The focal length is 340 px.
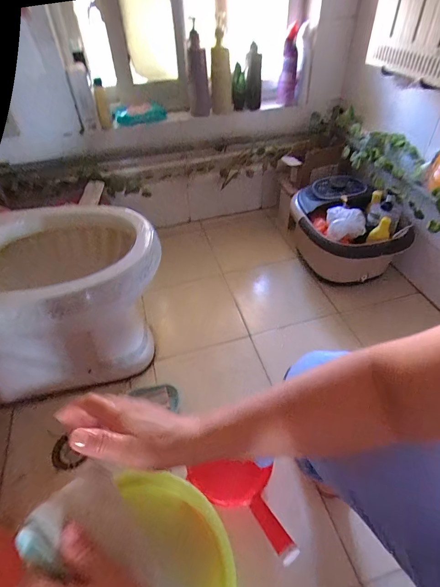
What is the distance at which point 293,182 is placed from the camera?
4.453 ft

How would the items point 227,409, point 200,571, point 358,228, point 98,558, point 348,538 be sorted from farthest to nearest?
1. point 358,228
2. point 227,409
3. point 348,538
4. point 200,571
5. point 98,558

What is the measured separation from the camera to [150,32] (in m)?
1.158

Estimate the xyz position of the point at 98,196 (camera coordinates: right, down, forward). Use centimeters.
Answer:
(-42.2, -33.8, 116.5)

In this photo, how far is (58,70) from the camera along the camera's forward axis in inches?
39.86

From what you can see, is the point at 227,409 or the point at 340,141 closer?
the point at 227,409

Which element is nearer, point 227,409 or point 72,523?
point 72,523

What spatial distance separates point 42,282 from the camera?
2.932 feet

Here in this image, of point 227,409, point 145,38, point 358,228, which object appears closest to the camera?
point 227,409

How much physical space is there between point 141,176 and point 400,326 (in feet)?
3.459

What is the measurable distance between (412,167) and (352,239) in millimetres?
259

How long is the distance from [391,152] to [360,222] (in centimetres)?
25.9

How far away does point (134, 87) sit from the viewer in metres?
1.220

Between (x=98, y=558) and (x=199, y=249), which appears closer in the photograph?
(x=98, y=558)

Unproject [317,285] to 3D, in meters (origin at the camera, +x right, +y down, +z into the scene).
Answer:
(0.332, -0.029, 1.137)

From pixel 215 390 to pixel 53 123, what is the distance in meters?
1.008

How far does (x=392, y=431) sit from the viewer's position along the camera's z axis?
0.991 feet

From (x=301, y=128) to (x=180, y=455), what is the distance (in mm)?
1398

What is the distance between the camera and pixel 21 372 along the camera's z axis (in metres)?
0.849

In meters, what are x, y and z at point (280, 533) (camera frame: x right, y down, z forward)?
(0.106, 0.423, 0.592)

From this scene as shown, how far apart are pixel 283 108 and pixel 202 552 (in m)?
1.361

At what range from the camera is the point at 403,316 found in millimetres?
1082

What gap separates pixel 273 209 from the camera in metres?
1.488
